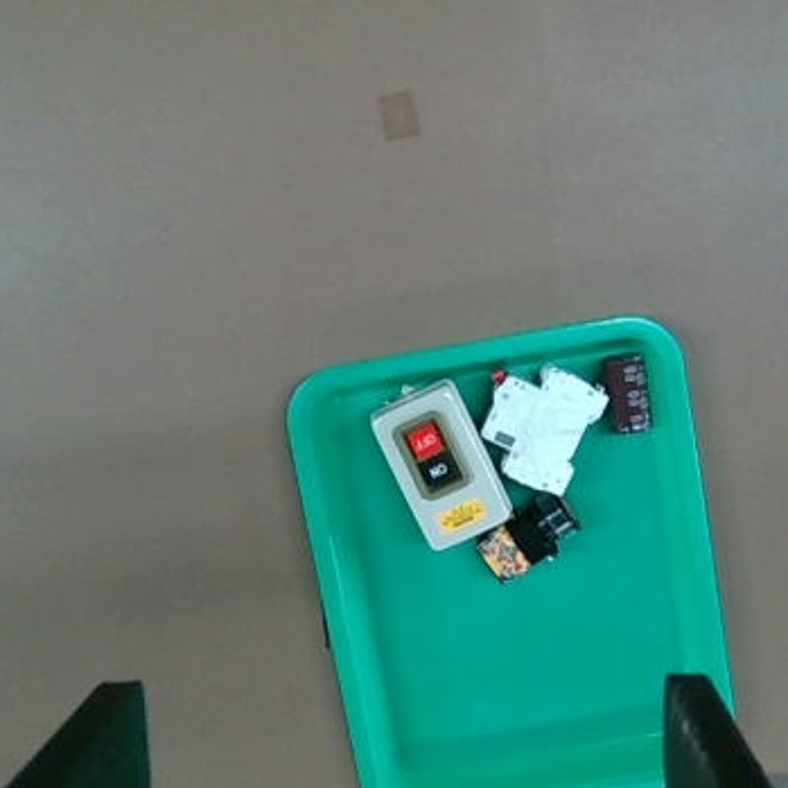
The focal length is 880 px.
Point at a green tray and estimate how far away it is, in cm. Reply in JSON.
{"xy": [495, 698], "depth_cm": 62.8}
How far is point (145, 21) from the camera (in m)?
0.572
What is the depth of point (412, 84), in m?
0.579
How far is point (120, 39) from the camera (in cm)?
57.3
